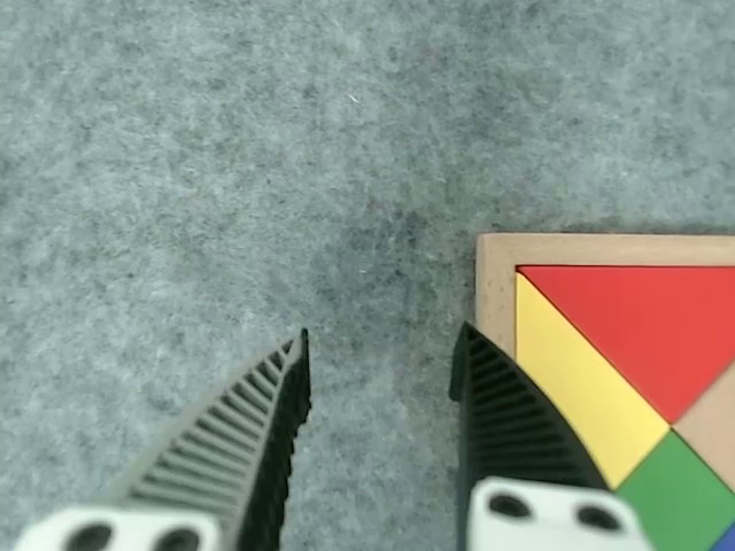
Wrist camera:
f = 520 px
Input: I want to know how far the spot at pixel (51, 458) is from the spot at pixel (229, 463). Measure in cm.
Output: roughly 9.4 centimetres
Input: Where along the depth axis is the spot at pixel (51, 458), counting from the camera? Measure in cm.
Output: roughly 14.9 centimetres
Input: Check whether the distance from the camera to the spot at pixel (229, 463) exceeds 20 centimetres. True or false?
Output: false
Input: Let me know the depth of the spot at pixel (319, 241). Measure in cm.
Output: roughly 15.3 centimetres
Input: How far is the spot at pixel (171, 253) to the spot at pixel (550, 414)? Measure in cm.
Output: roughly 11.1 centimetres
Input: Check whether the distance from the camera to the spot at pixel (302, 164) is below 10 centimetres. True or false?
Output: false
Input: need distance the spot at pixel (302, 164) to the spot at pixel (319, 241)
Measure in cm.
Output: roughly 2.4 centimetres
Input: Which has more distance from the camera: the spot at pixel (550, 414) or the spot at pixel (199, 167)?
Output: the spot at pixel (199, 167)
